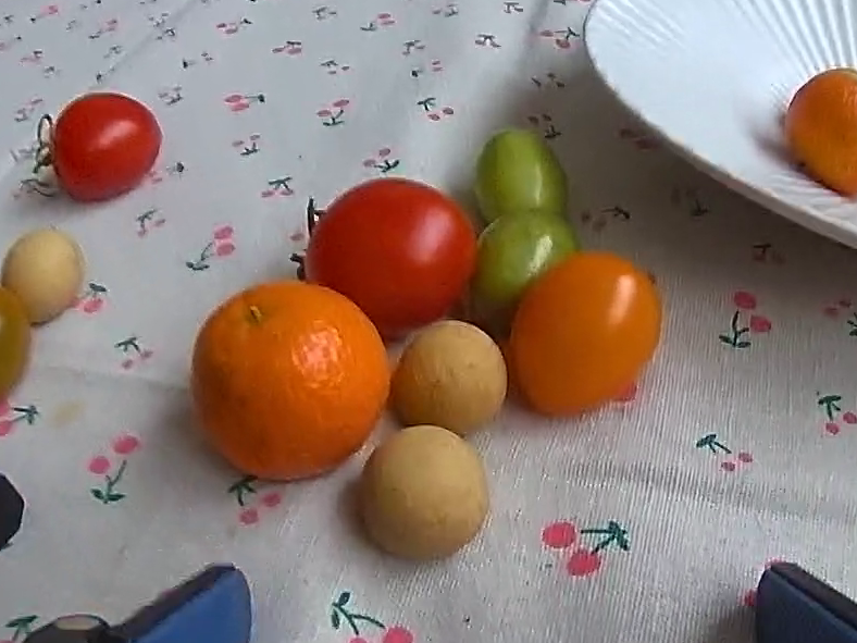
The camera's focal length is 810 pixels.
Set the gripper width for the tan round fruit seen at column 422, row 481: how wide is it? 26 mm.
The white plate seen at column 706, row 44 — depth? 262 mm.
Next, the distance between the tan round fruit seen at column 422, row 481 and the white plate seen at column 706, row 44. 197 mm.
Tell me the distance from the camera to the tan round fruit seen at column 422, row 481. 155 mm.
